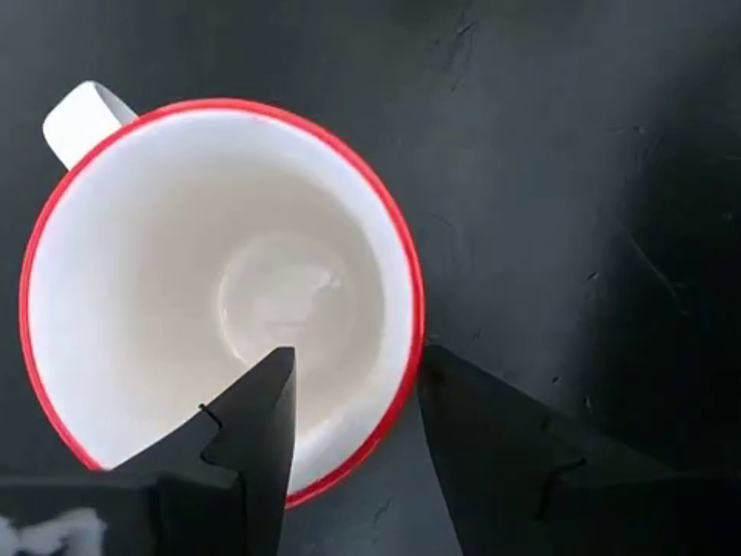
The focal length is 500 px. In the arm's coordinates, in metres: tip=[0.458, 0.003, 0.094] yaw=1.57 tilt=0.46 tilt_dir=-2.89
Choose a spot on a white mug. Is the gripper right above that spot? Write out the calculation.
White mug: at (221, 249)
Spot straight below the gripper: (355, 364)
Gap right in the image ≈ -0.041 m
Gap up in the image ≈ 0.031 m
Image right, in the arm's axes = (cos(yaw), sin(yaw)) = (cos(1.57), sin(1.57)) = (0.001, 1.000)
Image up, in the arm's axes = (-sin(yaw), cos(yaw)) = (-1.000, 0.001)
Move = gap right · image right + gap up · image up = -0.041 · (0.001, 1.000) + 0.031 · (-1.000, 0.001) = (-0.031, -0.041) m
Target = tip + move = (0.458, 0.003) + (-0.031, -0.041) = (0.427, -0.038) m
Length of the move = √((-0.031)² + (-0.041)²) = 0.051 m
Lined up (within 0.02 m)? 0.051 ≥ 0.02, so no
